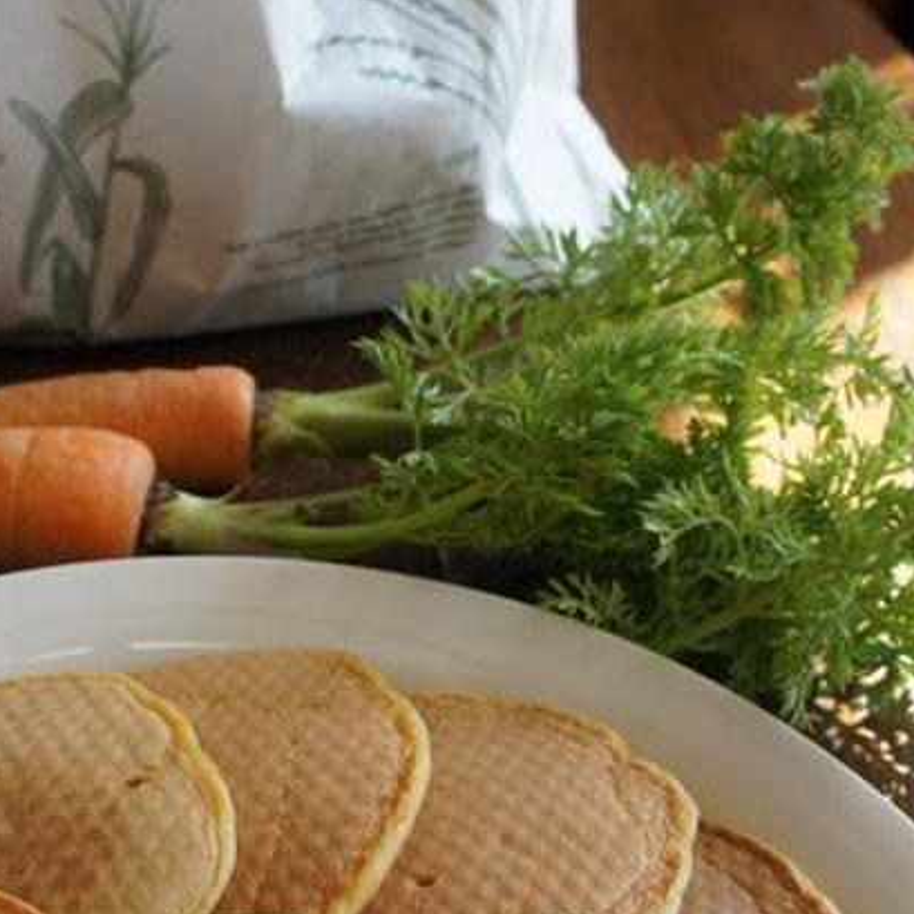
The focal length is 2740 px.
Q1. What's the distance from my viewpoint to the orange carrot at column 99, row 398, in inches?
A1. 25.1

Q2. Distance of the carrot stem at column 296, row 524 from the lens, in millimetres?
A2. 598

